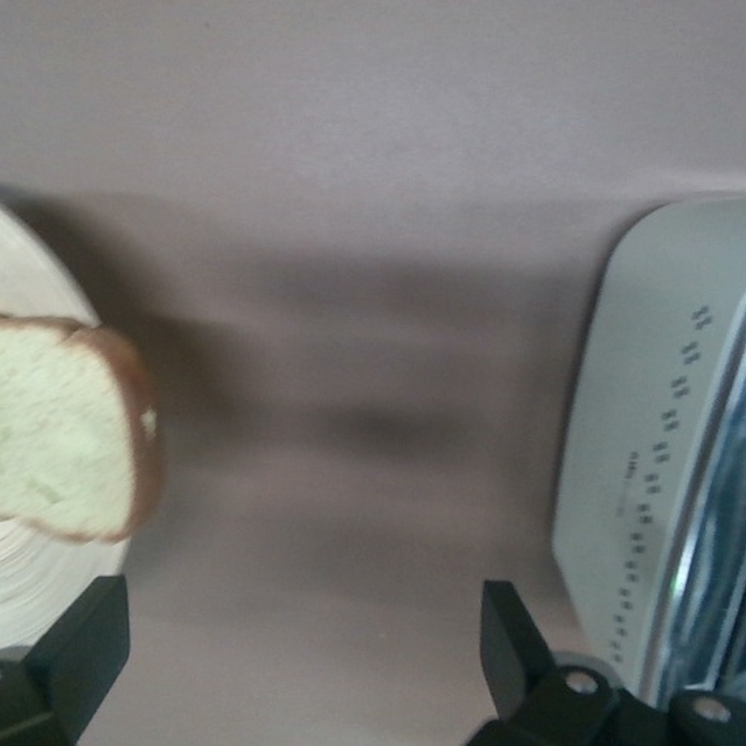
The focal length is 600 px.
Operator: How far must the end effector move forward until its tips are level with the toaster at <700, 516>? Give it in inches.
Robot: It's 1.4 in.
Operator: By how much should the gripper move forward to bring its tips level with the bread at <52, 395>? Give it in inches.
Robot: Roughly 7.6 in ahead of the tips.
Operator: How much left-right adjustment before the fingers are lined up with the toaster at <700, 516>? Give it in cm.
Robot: I'd say 12.9 cm right.
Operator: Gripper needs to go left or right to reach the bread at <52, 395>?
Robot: Looks like left.
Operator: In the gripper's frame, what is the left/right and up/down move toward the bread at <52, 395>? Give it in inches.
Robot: Move 6.4 in left and 1.0 in up.
